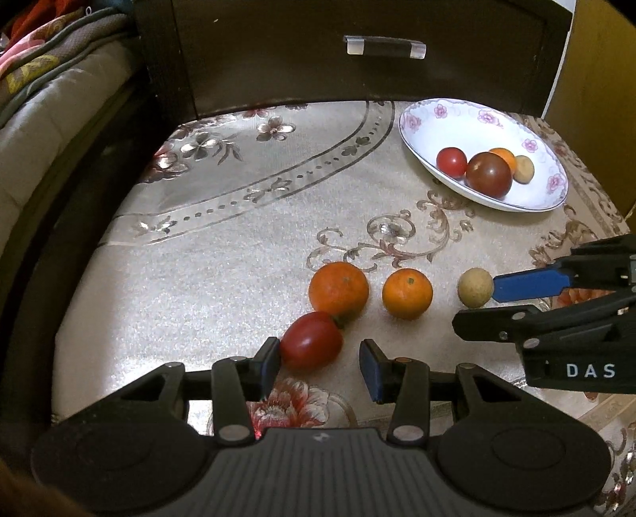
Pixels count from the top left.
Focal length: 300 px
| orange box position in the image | not visible |
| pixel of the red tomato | (311, 345) |
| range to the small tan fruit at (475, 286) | 170 mm |
